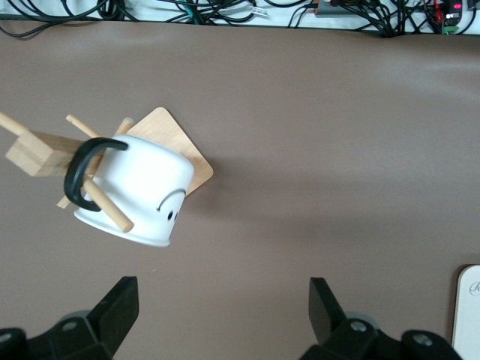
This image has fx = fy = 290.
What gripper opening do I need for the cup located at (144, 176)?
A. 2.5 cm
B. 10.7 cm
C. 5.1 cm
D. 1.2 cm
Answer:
B. 10.7 cm
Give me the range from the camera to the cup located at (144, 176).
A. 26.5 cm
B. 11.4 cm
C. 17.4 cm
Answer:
A. 26.5 cm
